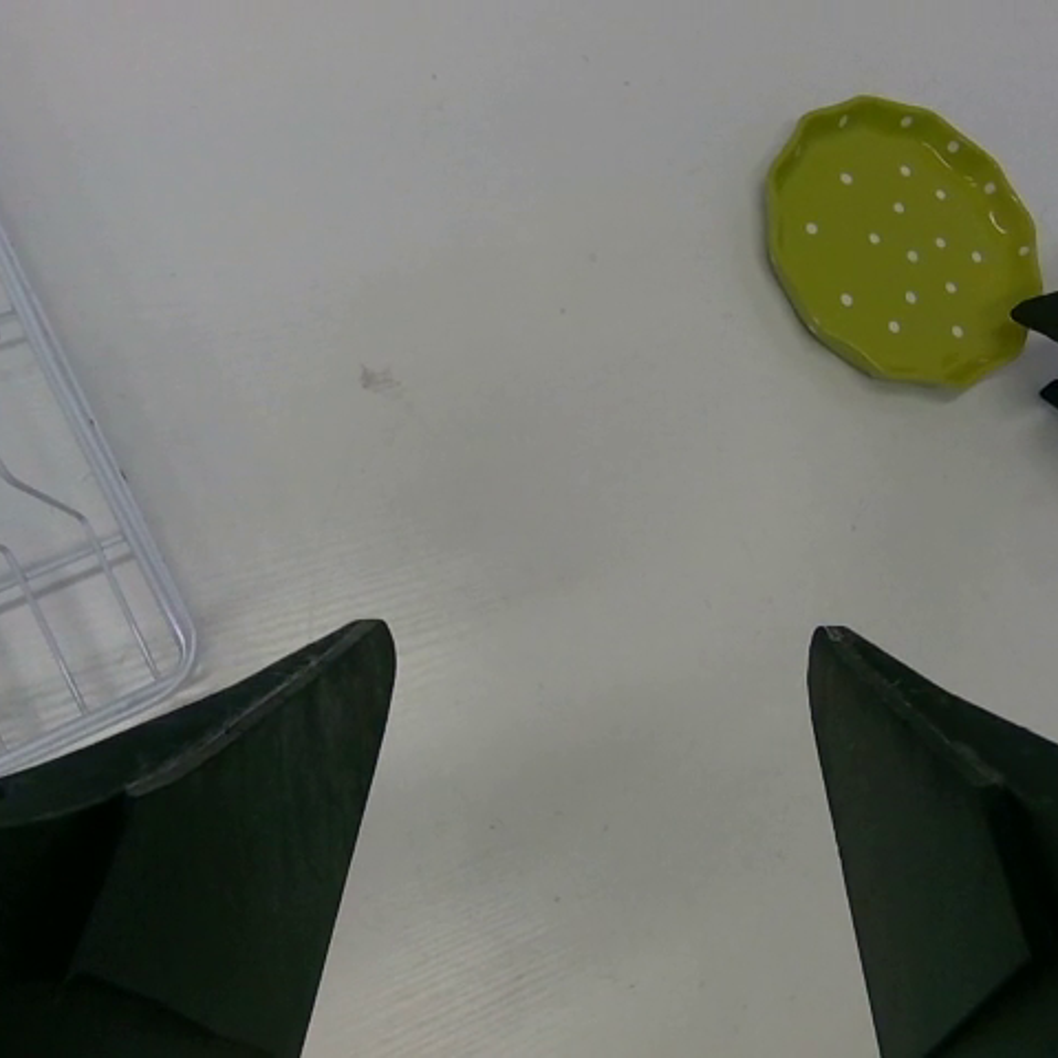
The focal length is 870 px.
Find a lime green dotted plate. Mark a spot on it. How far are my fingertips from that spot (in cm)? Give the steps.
Where the fingertips would meet: at (600, 641), depth ≈ 14.9 cm
Lime green dotted plate: at (902, 247), depth ≈ 53.6 cm
Ahead = object depth - fingertip depth = 53.6 - 14.9 = 38.7 cm
Right of the fingertips ≈ 17.4 cm
Down from the fingertips ≈ -20.1 cm
Distance = √(ahead² + right² + down²) = √(38.7² + 17.4² + (-20.1)²) = 47.0 cm
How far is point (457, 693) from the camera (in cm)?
40.5
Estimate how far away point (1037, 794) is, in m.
0.075
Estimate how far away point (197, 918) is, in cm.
8.3
